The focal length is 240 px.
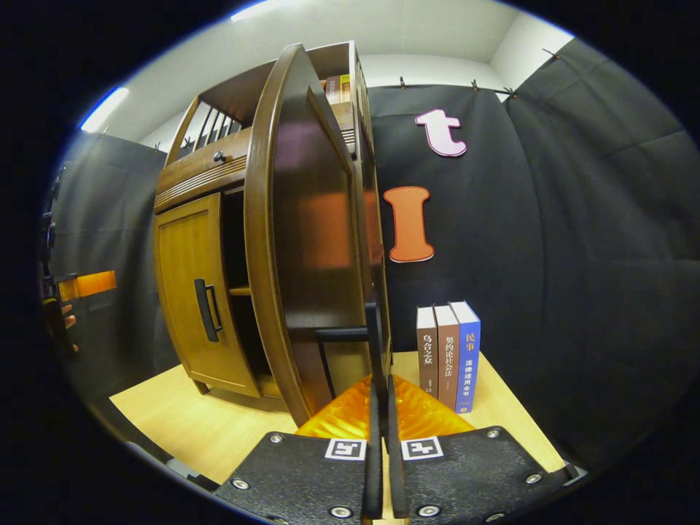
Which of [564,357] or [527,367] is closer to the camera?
[564,357]

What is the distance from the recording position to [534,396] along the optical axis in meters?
0.677

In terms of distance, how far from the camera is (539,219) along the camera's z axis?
2.438ft

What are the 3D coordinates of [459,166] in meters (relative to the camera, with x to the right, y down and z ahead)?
(0.445, -0.463, 0.829)

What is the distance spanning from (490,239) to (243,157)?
89.5 cm

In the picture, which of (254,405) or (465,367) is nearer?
(465,367)

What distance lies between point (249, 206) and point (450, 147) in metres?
1.020

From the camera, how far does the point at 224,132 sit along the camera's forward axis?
800 millimetres

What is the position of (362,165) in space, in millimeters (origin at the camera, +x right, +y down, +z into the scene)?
(19, -201, 392)

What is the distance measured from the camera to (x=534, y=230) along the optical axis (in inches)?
29.60

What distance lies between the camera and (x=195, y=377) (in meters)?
0.535

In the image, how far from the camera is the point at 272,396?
1.597 feet

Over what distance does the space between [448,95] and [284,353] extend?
135.3 centimetres

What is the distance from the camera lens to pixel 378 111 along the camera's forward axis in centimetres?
89.0

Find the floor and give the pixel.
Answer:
[199, 422]

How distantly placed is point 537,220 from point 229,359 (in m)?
1.220

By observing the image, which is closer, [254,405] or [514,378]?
[254,405]

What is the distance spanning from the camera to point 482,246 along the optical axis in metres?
0.820
